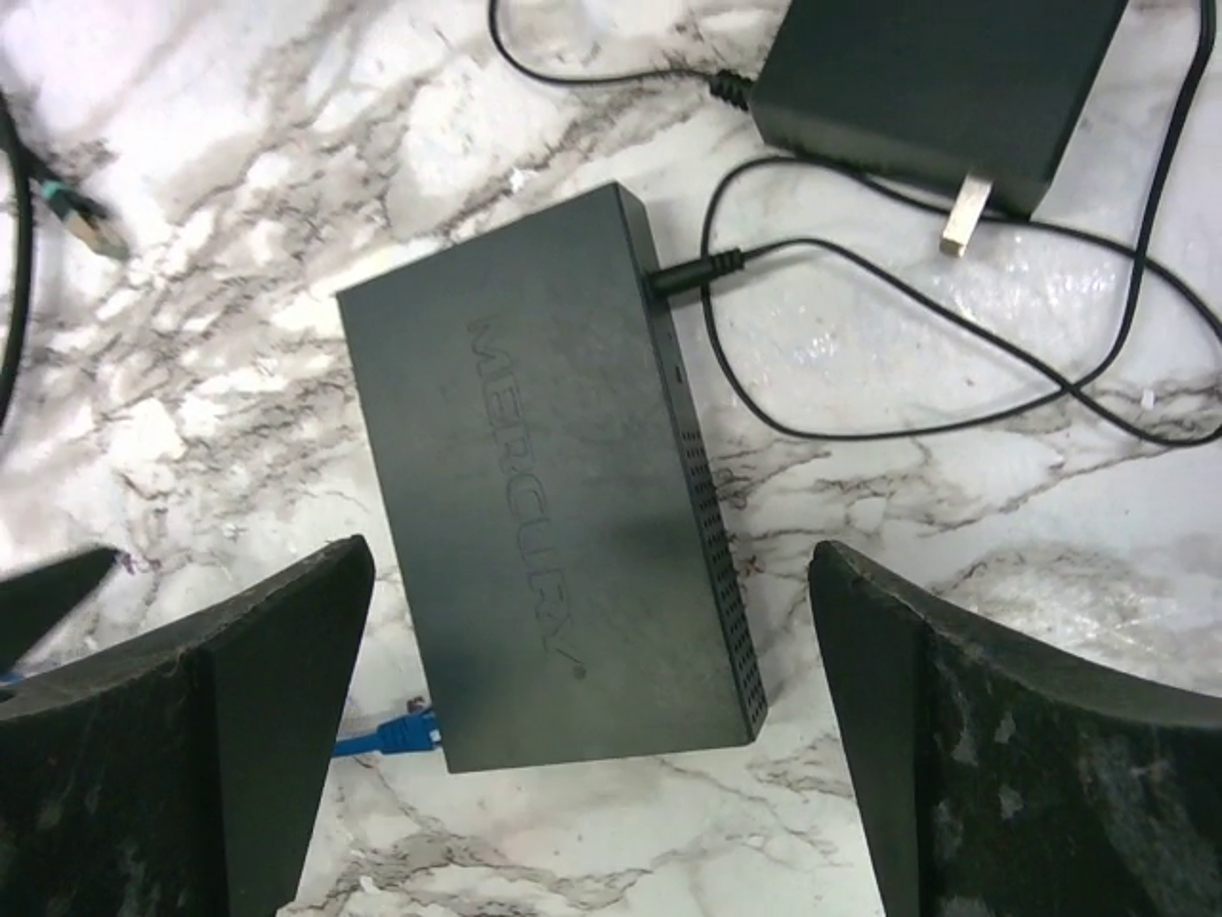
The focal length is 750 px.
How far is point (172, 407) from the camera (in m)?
0.302
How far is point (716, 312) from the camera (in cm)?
22.2
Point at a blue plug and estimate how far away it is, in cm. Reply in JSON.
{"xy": [392, 730], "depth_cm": 25.4}
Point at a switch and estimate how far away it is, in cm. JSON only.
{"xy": [556, 497], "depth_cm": 21.7}
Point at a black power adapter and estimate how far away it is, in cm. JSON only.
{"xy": [936, 79], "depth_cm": 17.1}
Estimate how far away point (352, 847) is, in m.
0.284
